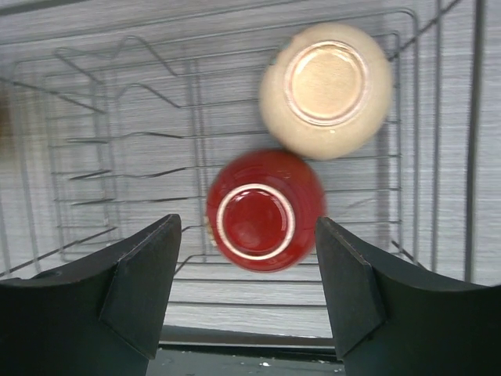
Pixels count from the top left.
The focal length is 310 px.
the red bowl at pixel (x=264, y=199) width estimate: 9.9 centimetres.
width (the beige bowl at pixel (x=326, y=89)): 10.0 centimetres.
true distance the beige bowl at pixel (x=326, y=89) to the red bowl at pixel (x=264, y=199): 9.1 centimetres.
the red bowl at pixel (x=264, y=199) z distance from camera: 23.1 centimetres.
